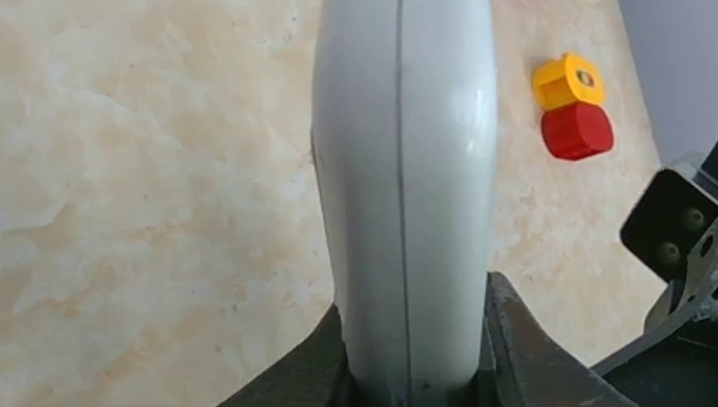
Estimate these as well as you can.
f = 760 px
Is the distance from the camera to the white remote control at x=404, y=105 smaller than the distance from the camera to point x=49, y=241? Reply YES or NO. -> YES.
